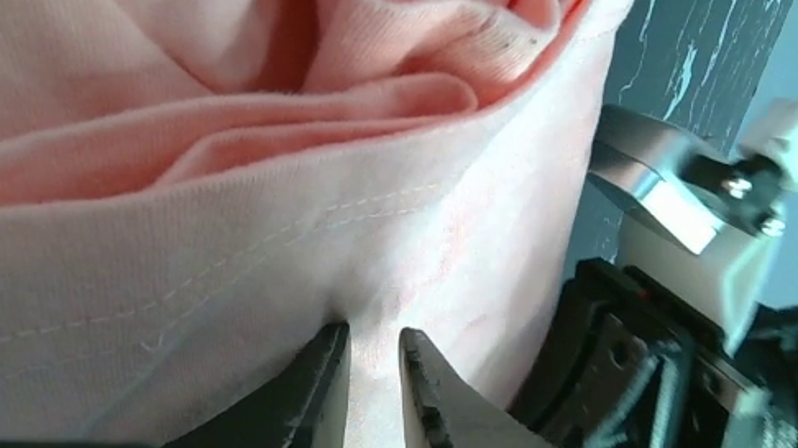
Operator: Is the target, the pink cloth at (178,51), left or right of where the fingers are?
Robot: My answer: left.
